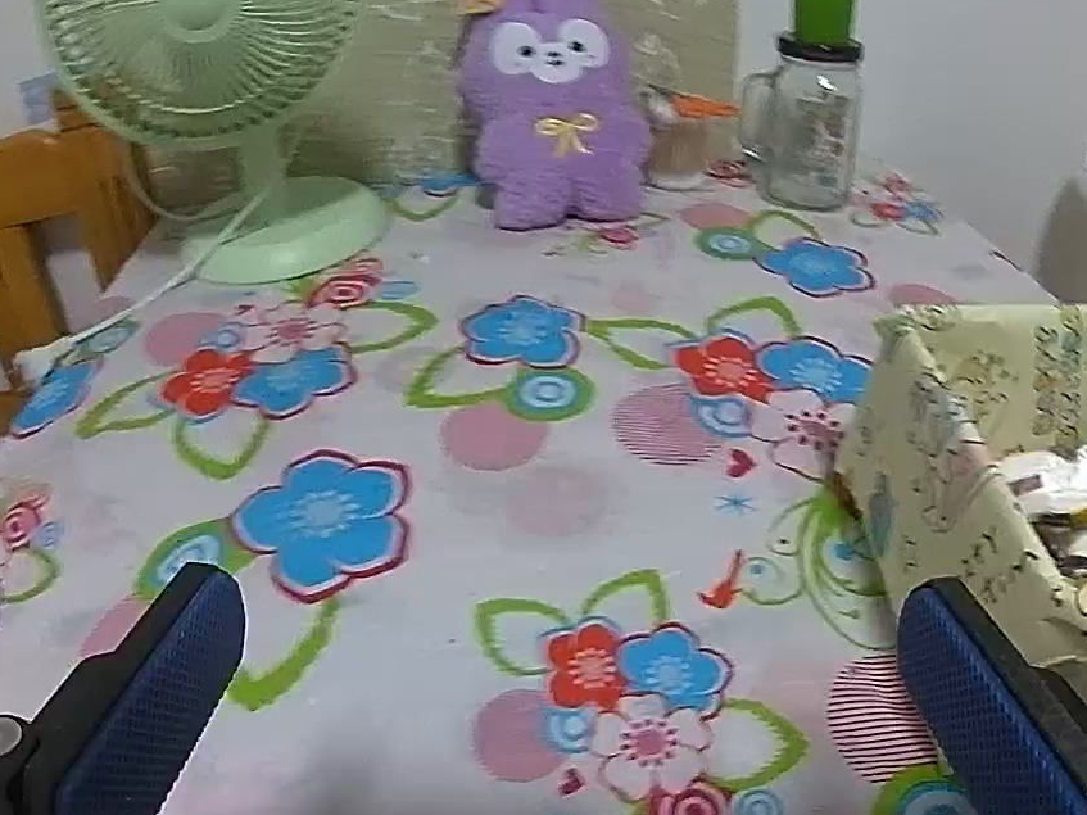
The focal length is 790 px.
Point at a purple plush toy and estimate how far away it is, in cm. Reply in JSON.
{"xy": [546, 64], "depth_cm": 58.1}
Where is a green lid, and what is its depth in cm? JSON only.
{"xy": [824, 7], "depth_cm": 55.2}
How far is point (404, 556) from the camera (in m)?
0.320
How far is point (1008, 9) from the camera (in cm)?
69.8
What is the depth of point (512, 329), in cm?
47.6
